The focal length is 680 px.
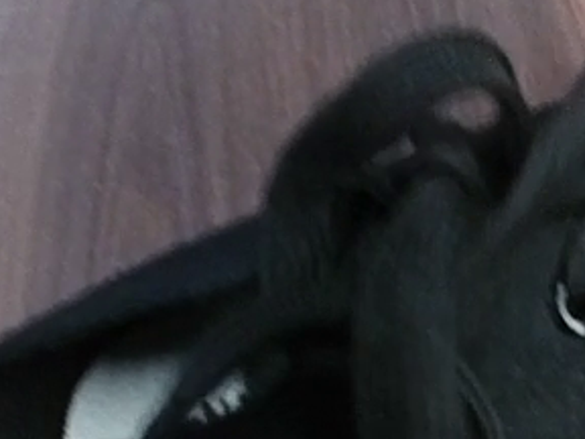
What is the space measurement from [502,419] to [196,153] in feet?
0.442

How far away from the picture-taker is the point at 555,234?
3.37 inches

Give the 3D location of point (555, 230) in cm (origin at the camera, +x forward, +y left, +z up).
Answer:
(8.6, -3.5, -0.1)

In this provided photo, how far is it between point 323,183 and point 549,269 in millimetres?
34

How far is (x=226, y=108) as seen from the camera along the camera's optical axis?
0.653 feet

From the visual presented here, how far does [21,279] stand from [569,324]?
0.176 m

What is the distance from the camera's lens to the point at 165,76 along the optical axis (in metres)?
0.217

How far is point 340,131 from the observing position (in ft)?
0.237

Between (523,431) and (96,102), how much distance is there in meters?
0.187

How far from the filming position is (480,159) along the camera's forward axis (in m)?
0.073

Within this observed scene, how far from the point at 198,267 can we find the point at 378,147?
0.053 metres

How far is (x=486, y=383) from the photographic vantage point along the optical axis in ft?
0.275

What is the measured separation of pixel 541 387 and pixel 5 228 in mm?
193

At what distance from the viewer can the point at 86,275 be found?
196mm

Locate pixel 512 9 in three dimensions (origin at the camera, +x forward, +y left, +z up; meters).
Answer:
(0.174, -0.058, 0.059)

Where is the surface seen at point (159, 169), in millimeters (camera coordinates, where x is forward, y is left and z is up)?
(201, 39, 15)

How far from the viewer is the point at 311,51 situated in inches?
7.69

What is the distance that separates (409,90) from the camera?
0.228 feet
